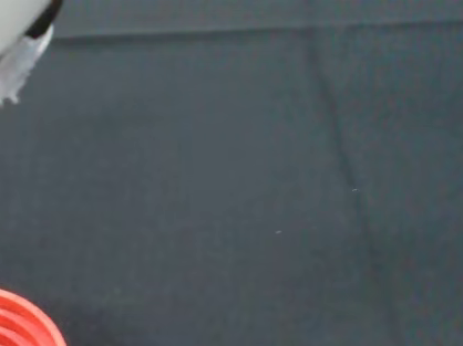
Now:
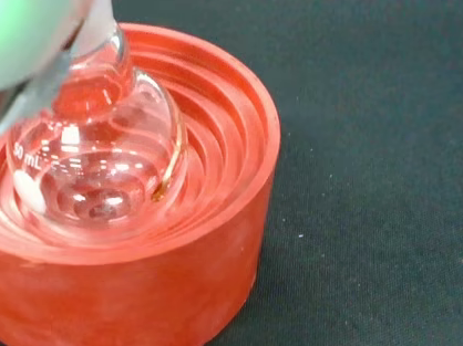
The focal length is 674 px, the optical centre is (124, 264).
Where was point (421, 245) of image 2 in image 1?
out of view
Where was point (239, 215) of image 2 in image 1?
out of view
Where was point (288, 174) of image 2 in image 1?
out of view
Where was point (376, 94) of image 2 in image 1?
[177, 275]
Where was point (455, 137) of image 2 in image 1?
[236, 309]
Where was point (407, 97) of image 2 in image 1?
[200, 275]
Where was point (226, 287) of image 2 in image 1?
out of view
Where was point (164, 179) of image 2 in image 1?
out of view
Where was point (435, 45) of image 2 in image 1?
[223, 220]
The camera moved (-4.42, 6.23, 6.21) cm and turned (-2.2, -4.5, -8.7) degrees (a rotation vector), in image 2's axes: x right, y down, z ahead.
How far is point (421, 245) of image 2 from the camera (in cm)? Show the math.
In image 1: out of view, so can't triangulate
Depth by eye: about 21.0 cm
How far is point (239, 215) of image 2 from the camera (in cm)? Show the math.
In image 1: out of view, so can't triangulate
Depth by eye: about 16.1 cm
